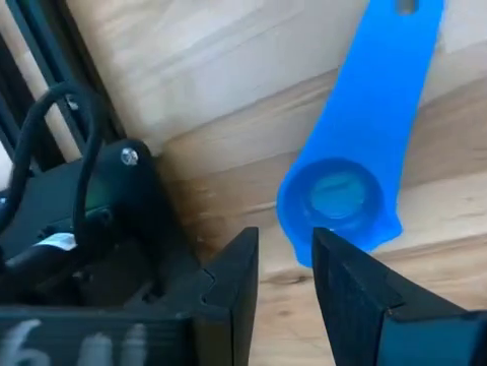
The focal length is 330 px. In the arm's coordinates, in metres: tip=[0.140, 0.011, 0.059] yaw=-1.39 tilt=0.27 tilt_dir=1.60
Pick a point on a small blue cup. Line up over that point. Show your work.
Small blue cup: at (343, 198)
Going straight down, the gripper lands at: (309, 194)
Gap right in the image: about 0.016 m
Gap up in the image: about -0.001 m
Image right, in the arm's axes = (cos(yaw), sin(yaw)) = (cos(-1.39), sin(-1.39)) = (0.180, -0.984)
Image up, in the arm's axes = (-sin(yaw), cos(yaw)) = (0.984, 0.180)
Move = gap right * image right + gap up * image up = 0.016 * (0.180, -0.984) + (-0.001) * (0.984, 0.180) = (0.002, -0.016) m
Goal = tip + move = (0.140, 0.011) + (0.002, -0.016) = (0.142, -0.005) m
Length of the move = sqrt(0.002^2 + (-0.016)^2) = 0.016 m
Lined up to begin with (within 0.02 m)? 0.016 < 0.02, so yes
